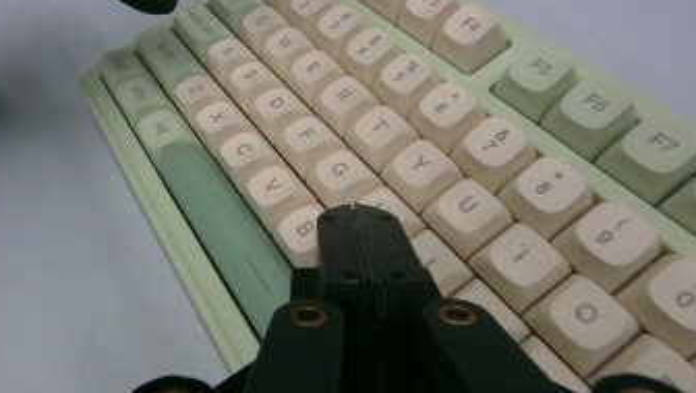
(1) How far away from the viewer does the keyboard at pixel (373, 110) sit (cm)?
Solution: 15 centimetres
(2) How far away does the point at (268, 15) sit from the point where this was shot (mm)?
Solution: 181 millimetres
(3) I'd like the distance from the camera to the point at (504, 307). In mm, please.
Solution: 112 millimetres
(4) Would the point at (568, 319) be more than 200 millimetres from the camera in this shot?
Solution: No
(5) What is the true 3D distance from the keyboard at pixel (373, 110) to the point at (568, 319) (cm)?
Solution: 8 centimetres
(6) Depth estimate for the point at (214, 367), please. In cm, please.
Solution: 14 centimetres
